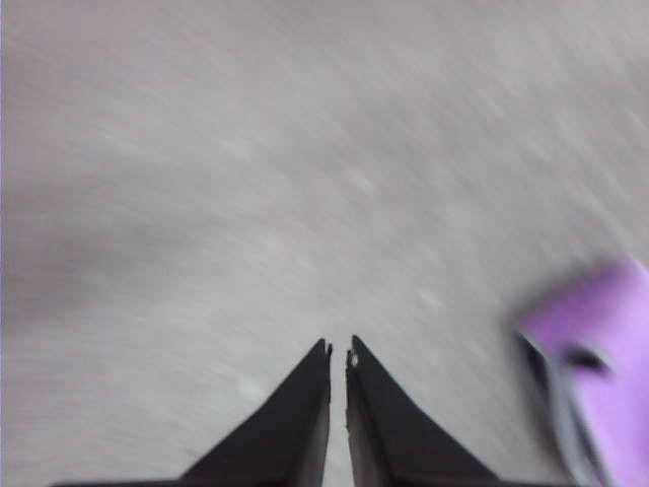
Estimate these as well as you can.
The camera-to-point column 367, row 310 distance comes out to 0.291m.
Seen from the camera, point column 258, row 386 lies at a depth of 0.265m.
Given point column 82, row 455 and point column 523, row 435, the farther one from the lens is point column 523, row 435.
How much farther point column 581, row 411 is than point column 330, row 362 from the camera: 0.188m.
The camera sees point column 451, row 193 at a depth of 0.322m.
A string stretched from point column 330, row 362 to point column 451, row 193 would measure 0.236m.
